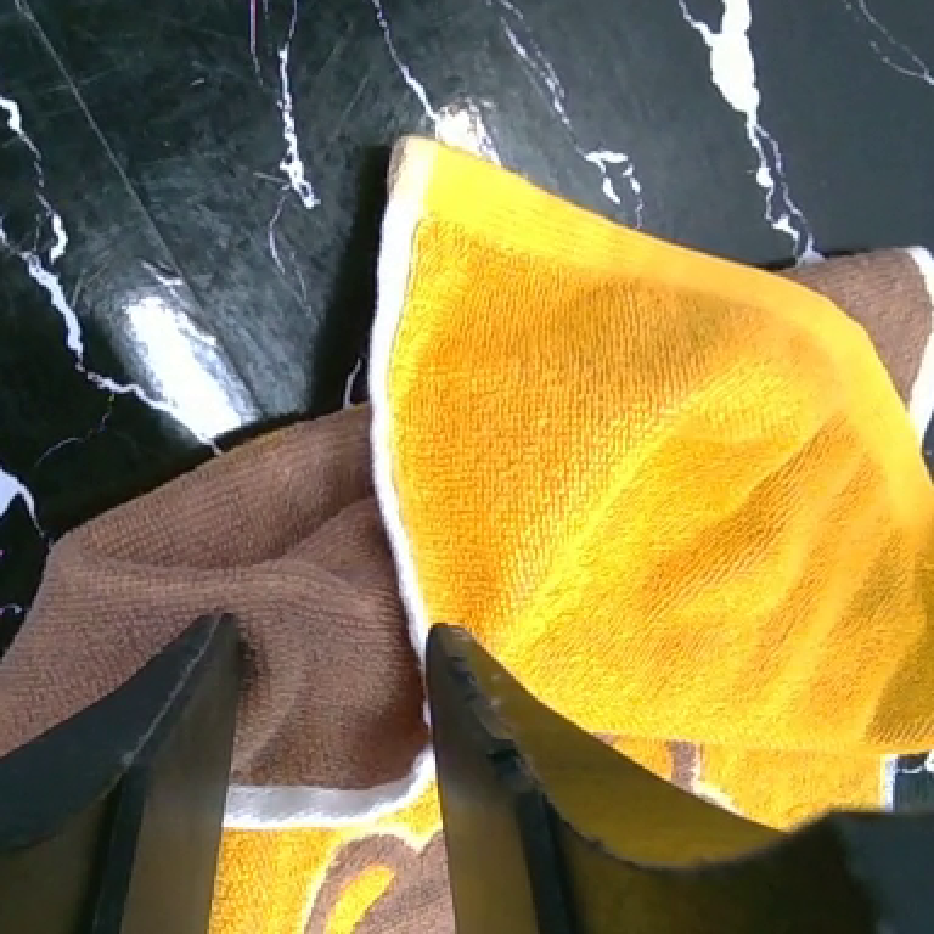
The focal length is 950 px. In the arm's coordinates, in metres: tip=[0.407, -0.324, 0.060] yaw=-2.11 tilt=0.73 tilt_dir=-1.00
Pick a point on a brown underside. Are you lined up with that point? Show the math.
Brown underside: pixel (256, 597)
Spot straight below the gripper: (315, 627)
Error right in the image ≈ -0.008 m
Error up in the image ≈ 0.004 m
Image right, in the arm's axes = (cos(yaw), sin(yaw)) = (cos(-2.11), sin(-2.11)) = (-0.513, -0.858)
Image up, in the arm's axes = (-sin(yaw), cos(yaw)) = (0.858, -0.513)
Move = error right * image right + error up * image up = -0.008 * (-0.513, -0.858) + 0.004 * (0.858, -0.513) = (0.008, 0.005) m
New position = tip + move = (0.407, -0.324) + (0.008, 0.005) = (0.415, -0.319) m
Distance to move = sqrt(0.008^2 + 0.005^2) = 0.009 m
Lined up (within 0.02 m)? 0.009 < 0.02, so yes
